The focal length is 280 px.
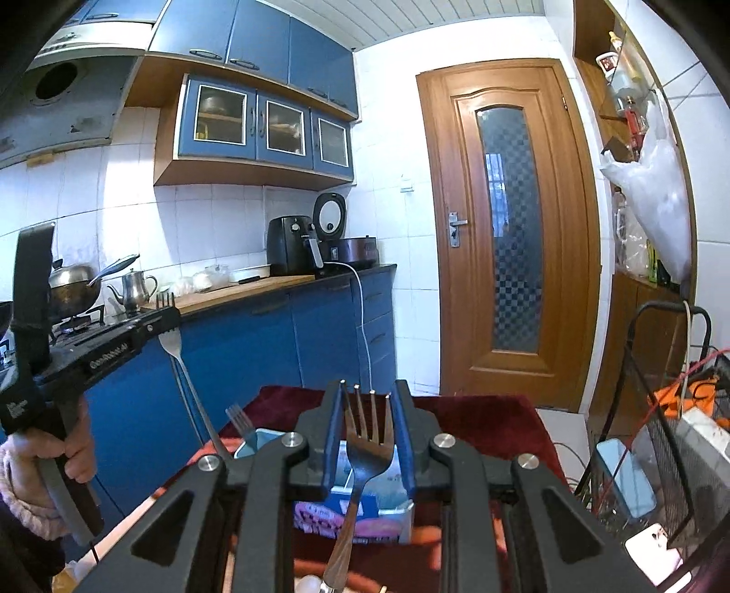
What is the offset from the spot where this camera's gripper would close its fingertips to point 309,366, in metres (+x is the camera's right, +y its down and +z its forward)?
(-0.225, 0.160, 0.962)

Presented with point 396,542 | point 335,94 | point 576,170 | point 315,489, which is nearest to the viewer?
point 315,489

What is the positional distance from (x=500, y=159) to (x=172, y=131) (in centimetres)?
145.3

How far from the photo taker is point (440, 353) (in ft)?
5.070

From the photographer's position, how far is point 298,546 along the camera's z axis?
0.752 ft

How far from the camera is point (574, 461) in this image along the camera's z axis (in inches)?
33.66

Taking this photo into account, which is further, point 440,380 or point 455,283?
point 440,380

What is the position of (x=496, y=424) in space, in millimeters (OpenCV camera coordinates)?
(223, 184, 417)

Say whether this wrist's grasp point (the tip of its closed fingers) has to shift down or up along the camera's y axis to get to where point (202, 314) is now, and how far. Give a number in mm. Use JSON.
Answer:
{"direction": "up", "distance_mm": 42}

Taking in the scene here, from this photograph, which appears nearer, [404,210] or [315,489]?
[315,489]

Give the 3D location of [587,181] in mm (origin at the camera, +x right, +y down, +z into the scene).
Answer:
(1048, -641, 893)

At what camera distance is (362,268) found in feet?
4.755

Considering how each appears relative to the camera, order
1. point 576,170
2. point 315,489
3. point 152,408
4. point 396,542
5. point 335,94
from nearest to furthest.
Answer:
point 315,489
point 396,542
point 152,408
point 576,170
point 335,94

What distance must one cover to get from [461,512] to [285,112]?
1.510 metres

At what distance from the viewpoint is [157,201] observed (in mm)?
897

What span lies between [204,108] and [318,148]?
0.675 m

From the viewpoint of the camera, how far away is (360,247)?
143.1 cm

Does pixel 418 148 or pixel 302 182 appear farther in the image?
pixel 302 182

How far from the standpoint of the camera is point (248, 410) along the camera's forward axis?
52.4 centimetres

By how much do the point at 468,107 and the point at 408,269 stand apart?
0.993 m

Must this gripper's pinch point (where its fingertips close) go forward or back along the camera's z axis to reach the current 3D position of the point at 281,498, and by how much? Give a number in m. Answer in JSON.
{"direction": "back", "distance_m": 0.074}

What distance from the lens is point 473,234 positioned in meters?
1.285

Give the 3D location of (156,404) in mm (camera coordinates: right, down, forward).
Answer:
(-570, 238, 577)

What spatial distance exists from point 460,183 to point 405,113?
0.552m

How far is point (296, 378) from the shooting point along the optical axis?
1.034m

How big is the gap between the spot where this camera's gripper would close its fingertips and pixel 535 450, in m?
0.361

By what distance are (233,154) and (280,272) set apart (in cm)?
57.5
